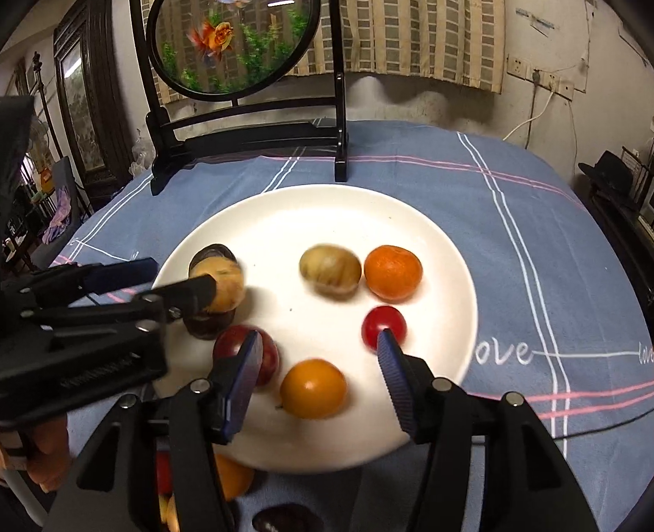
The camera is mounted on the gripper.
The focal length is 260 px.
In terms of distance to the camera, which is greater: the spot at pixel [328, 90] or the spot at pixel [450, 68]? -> spot at pixel [328, 90]
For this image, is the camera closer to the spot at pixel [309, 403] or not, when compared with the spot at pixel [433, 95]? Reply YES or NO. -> YES
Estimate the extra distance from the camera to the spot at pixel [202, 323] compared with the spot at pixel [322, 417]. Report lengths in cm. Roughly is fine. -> 4
